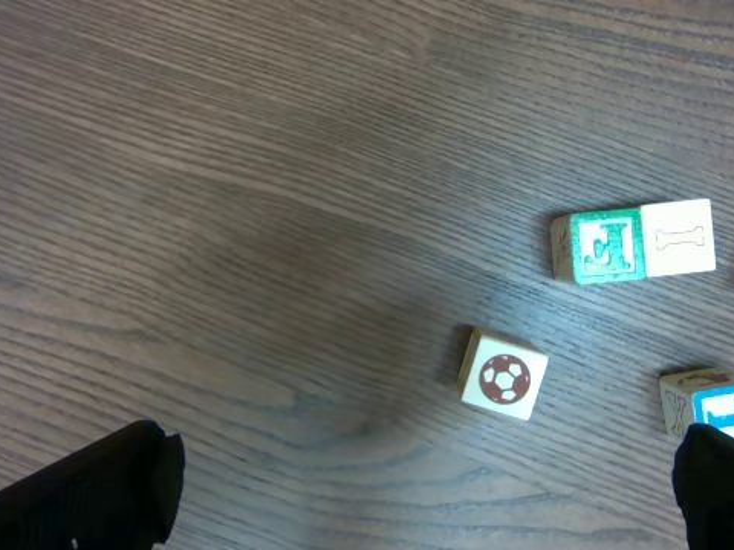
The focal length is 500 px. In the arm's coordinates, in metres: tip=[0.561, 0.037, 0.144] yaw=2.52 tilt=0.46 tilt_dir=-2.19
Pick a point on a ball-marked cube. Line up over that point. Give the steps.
Ball-marked cube: pixel (500, 376)
Spot straight below the gripper: (407, 346)
Gap right in the image: about 0.040 m
Gap up in the image: about -0.008 m
Image right, in the arm's axes = (cos(yaw), sin(yaw)) = (cos(2.52), sin(2.52)) = (-0.813, 0.582)
Image up, in the arm's axes = (-sin(yaw), cos(yaw)) = (-0.582, -0.813)
Move = gap right * image right + gap up * image up = 0.040 * (-0.813, 0.582) + (-0.008) * (-0.582, -0.813) = (-0.028, 0.030) m
Goal = tip + move = (0.561, 0.037) + (-0.028, 0.030) = (0.533, 0.067) m
Distance to move = sqrt((-0.028)^2 + 0.030^2) = 0.041 m
Lined up before the move (within 0.02 m)? 0.041 >= 0.02, so no
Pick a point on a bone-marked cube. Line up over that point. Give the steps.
Bone-marked cube: pixel (681, 240)
Spot straight below the gripper: (407, 346)
Gap right in the image: about 0.115 m
Gap up in the image: about 0.050 m
Image right, in the arm's axes = (cos(yaw), sin(yaw)) = (cos(2.52), sin(2.52)) = (-0.813, 0.582)
Image up, in the arm's axes = (-sin(yaw), cos(yaw)) = (-0.582, -0.813)
Move = gap right * image right + gap up * image up = 0.115 * (-0.813, 0.582) + 0.050 * (-0.582, -0.813) = (-0.123, 0.026) m
Goal = tip + move = (0.561, 0.037) + (-0.123, 0.026) = (0.438, 0.063) m
Distance to move = sqrt((-0.123)^2 + 0.026^2) = 0.126 m
Lined up before the move (within 0.02 m)? 0.126 >= 0.02, so no
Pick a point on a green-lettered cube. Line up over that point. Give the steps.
Green-lettered cube: pixel (603, 246)
Spot straight below the gripper: (407, 346)
Gap right in the image: about 0.083 m
Gap up in the image: about 0.047 m
Image right, in the arm's axes = (cos(yaw), sin(yaw)) = (cos(2.52), sin(2.52)) = (-0.813, 0.582)
Image up, in the arm's axes = (-sin(yaw), cos(yaw)) = (-0.582, -0.813)
Move = gap right * image right + gap up * image up = 0.083 * (-0.813, 0.582) + 0.047 * (-0.582, -0.813) = (-0.095, 0.010) m
Goal = tip + move = (0.561, 0.037) + (-0.095, 0.010) = (0.466, 0.047) m
Distance to move = sqrt((-0.095)^2 + 0.010^2) = 0.096 m
Lined up before the move (within 0.02 m)? 0.096 >= 0.02, so no
